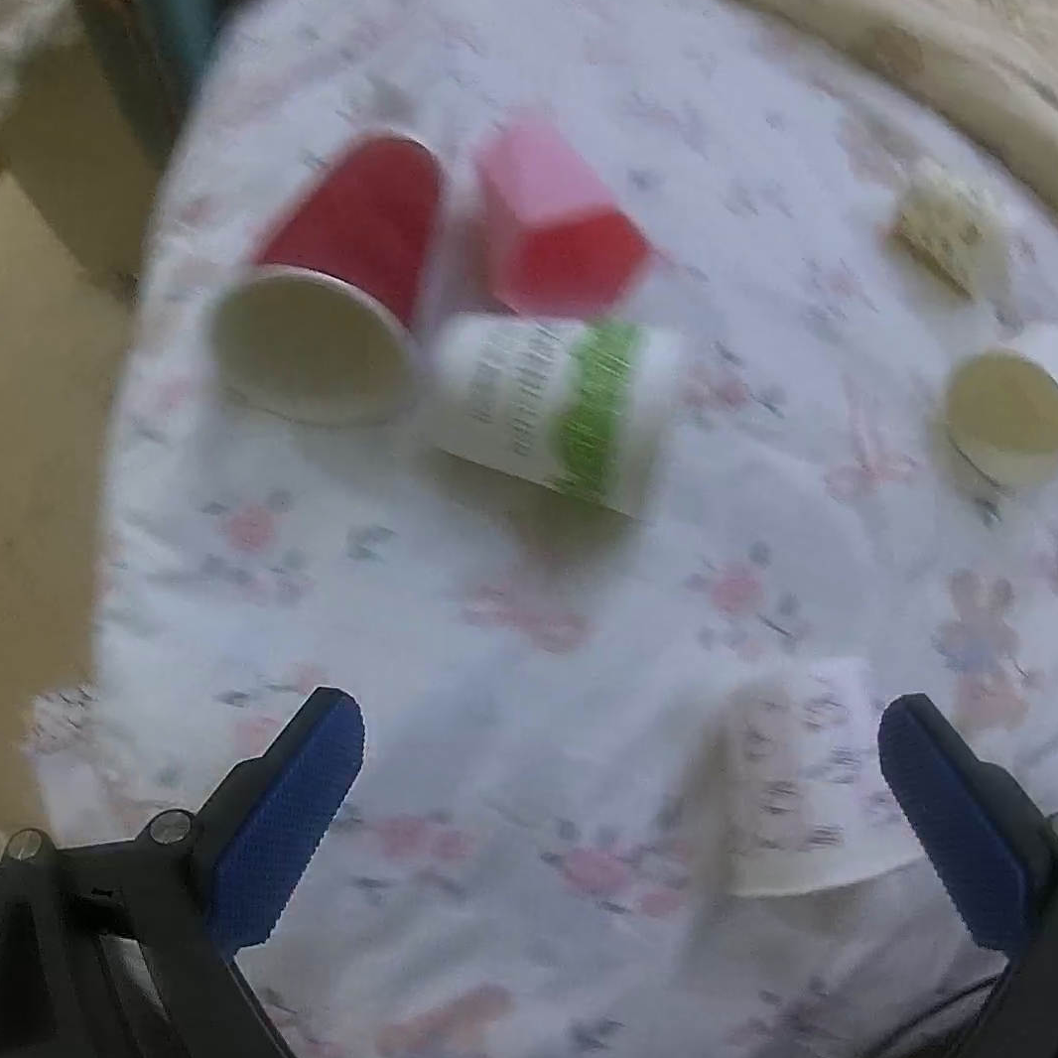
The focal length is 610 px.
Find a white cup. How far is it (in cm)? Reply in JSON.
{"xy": [568, 406], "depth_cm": 18.7}
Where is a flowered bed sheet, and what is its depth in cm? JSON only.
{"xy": [513, 908], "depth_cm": 18.2}
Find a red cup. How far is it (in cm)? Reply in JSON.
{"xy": [315, 330], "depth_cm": 19.0}
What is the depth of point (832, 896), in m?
0.192
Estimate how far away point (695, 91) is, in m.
0.342
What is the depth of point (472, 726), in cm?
20.1
